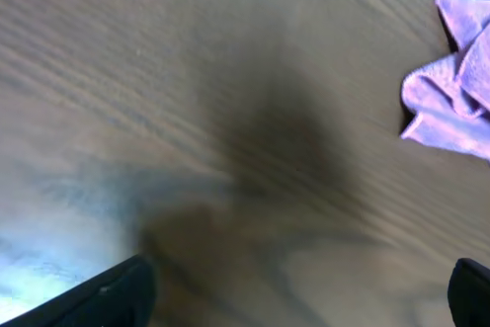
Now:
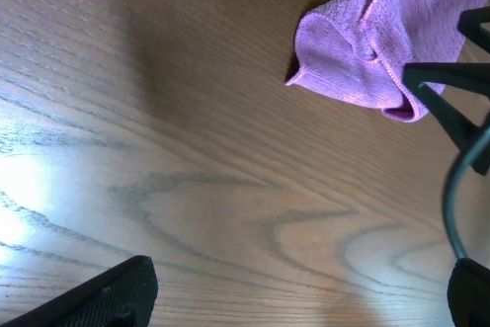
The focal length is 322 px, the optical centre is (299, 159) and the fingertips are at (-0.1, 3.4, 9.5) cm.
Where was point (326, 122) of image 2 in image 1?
[444, 177]
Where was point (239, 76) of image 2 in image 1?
[360, 131]
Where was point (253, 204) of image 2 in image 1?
[390, 271]
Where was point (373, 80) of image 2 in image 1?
[480, 134]
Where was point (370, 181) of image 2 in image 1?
out of view
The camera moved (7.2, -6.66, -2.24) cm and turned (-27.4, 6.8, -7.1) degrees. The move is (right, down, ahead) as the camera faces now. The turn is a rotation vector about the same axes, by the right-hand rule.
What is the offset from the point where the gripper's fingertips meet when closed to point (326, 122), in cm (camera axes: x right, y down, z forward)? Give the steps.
In image 1: (444, 177)
Lens distortion: small
With the camera's turn undone = (444, 177) rotated by (27.4, -6.8, 7.1) degrees = (415, 35)
Shift in x = 415 - 326 = 89 px
Pixels from centre = 415 - 299 = 116 px
Depth = (focal length * move right - pixels from centre * move ahead) / shift = (322 * 7.2 - 116 * (-2.24)) / 89 = (2318.4 - (-259.84)) / 89 = 2578.24 / 89 = 29.0 cm
Right of the camera = (x - centre x) * depth / focal length = (326 - 299) * 29.0 / 322 = 2.4 cm
Down from the camera = (y - centre y) * depth / focal length = (122 - 159) * 29.0 / 322 = -3.3 cm
Offset = (right, down, depth) - fingertips = (2.4, -3.3, 29.0) - (-0.1, 3.4, 9.5) = (2.5, -6.7, 19.5) cm
Between the fingers? no
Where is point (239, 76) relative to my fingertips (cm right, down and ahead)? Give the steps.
In image 1: (360, 131)
Lens distortion: small
With the camera's turn undone = (360, 131) rotated by (27.4, -6.8, 7.1) degrees = (342, -35)
Shift in y = -35 - 76 = -111 px
Pixels from centre = -35 - 159 = -194 px
Depth = (focal length * move down - pixels from centre * move ahead) / shift = (322 * (-6.66) - (-194) * (-2.24)) / (-111) = (-2144.52 - 434.56) / (-111) = -2579.08 / (-111) = 23.2 cm
Right of the camera = (x - centre x) * depth / focal length = (239 - 299) * 23.2 / 322 = -4.3 cm
Down from the camera = (y - centre y) * depth / focal length = (76 - 159) * 23.2 / 322 = -6.0 cm
Offset = (right, down, depth) - fingertips = (-4.3, -6.0, 23.2) - (-0.1, 3.4, 9.5) = (-4.2, -9.4, 13.7) cm
Between the fingers? no
